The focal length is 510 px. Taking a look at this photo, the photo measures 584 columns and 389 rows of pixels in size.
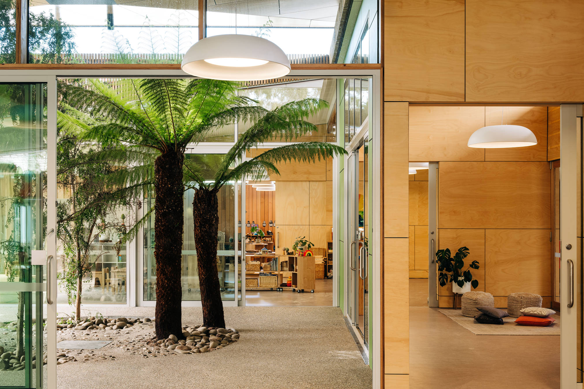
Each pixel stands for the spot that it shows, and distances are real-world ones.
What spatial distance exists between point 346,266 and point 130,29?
398cm

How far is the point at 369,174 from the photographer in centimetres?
393

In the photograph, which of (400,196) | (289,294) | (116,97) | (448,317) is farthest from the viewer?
(289,294)

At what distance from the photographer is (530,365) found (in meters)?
4.40

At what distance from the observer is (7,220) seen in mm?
3596

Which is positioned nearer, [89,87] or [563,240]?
[563,240]

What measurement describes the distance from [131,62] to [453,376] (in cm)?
344

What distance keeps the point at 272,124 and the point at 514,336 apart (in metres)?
3.56

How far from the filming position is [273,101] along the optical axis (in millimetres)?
7766

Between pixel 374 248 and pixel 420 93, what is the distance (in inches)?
44.5

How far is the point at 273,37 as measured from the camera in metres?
3.75

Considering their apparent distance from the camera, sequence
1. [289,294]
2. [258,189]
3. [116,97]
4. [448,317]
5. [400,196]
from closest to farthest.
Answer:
[400,196] → [116,97] → [448,317] → [289,294] → [258,189]

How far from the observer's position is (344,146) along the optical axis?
693 centimetres

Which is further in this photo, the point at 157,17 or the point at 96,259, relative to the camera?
the point at 96,259

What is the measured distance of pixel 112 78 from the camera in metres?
4.56

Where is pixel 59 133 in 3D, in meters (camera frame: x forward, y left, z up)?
(5.78, 2.63, 0.69)

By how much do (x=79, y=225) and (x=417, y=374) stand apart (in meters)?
4.15

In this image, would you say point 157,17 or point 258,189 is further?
point 258,189

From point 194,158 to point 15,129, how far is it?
402 cm

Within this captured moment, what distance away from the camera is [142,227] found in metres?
7.11

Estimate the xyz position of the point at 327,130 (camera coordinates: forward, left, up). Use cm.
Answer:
(790, -54, 100)

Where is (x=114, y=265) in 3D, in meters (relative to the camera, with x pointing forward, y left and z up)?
(7.57, 2.64, -1.06)

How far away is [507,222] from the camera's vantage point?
7.06m
